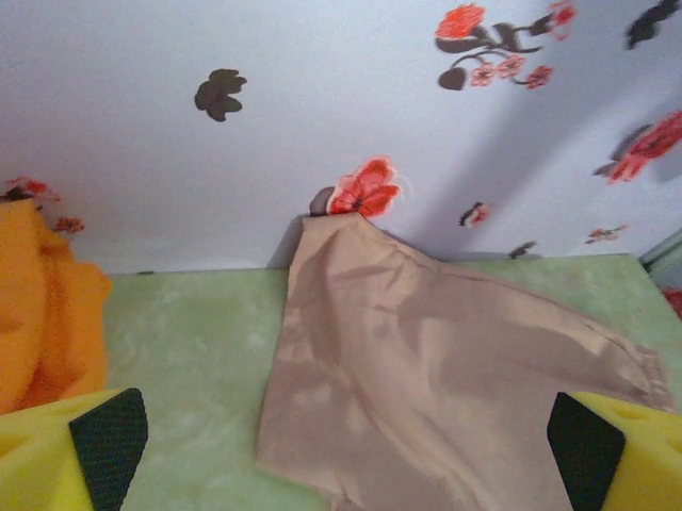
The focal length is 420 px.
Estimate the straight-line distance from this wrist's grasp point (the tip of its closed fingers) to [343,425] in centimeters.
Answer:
33.3

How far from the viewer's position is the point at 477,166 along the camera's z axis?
417 mm

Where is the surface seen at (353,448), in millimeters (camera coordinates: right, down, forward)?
(11, 181, 389)

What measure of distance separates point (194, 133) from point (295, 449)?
0.923ft

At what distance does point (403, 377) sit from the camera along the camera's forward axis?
1.465ft

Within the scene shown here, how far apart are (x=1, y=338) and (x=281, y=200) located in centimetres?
23.1

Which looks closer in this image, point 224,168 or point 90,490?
point 90,490

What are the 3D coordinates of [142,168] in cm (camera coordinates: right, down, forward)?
(-15.4, -6.7, 32.3)

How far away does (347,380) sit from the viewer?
427 mm

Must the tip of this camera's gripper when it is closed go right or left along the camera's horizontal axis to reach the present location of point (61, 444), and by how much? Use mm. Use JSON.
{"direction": "left", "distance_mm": 49}

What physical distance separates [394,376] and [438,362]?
5.9 centimetres

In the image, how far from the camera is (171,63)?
262mm

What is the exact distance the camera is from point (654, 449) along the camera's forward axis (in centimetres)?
6.7

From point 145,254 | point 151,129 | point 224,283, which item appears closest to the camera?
point 151,129

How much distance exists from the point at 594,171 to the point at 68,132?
51.1cm

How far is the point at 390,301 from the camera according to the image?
49.7 cm

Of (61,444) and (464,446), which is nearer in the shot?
(61,444)

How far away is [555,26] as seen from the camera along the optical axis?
0.305 meters

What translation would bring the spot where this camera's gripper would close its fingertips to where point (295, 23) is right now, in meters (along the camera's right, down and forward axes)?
(-0.029, -0.175, 0.165)

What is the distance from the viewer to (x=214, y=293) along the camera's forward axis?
439 mm

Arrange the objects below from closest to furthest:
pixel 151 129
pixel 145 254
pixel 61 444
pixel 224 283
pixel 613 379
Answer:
pixel 61 444 < pixel 151 129 < pixel 145 254 < pixel 224 283 < pixel 613 379

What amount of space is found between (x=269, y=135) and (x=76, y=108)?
129mm

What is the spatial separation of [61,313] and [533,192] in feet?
1.524

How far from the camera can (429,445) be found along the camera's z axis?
16.24 inches

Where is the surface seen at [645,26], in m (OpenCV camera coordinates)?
(0.237, -0.179, 0.324)

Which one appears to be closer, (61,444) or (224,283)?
(61,444)

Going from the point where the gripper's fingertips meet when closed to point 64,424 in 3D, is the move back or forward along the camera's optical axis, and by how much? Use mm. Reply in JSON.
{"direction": "back", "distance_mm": 22}
